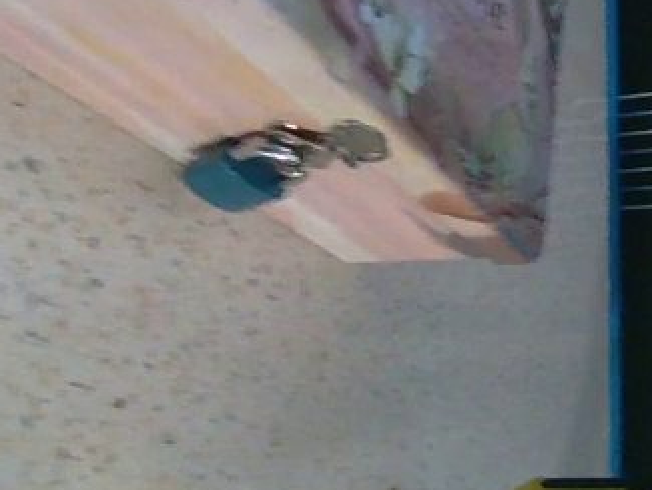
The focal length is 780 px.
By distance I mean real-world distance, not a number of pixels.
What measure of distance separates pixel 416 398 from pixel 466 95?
0.186 metres

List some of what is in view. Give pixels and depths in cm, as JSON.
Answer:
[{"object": "clasp", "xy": [340, 141], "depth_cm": 20.9}]

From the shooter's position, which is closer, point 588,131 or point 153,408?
point 153,408

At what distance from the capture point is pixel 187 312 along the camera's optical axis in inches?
10.27

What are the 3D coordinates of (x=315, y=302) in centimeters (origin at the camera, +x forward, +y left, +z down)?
(32.1, 0.4, 2.3)

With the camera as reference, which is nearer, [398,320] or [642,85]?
[398,320]

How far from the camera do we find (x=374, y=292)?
358 millimetres

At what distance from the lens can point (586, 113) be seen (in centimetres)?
64.8

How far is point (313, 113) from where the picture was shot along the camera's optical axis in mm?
198

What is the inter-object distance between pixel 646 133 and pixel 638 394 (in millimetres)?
252

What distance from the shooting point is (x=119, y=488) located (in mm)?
235

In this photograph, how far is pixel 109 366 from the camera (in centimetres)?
23.4

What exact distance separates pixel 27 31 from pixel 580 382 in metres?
0.519

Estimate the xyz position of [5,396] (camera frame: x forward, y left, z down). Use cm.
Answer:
(20.6, 8.3, 3.9)

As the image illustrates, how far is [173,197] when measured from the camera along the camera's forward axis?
0.258 meters

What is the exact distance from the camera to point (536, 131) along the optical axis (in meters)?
0.297

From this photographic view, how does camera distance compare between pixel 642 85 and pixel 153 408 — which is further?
pixel 642 85

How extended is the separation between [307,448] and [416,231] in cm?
10.0
